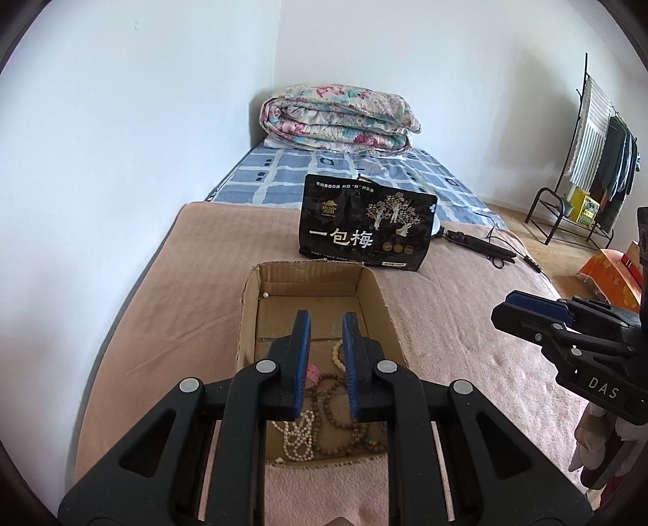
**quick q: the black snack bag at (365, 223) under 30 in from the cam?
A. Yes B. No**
A.

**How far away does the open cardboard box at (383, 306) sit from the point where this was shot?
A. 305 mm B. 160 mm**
A.

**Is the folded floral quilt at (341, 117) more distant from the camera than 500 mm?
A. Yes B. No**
A.

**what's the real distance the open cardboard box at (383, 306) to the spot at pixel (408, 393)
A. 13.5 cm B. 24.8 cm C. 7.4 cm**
B.

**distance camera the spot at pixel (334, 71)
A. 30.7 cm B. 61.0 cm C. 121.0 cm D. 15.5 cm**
C.

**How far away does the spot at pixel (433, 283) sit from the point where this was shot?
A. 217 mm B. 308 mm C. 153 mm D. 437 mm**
D.

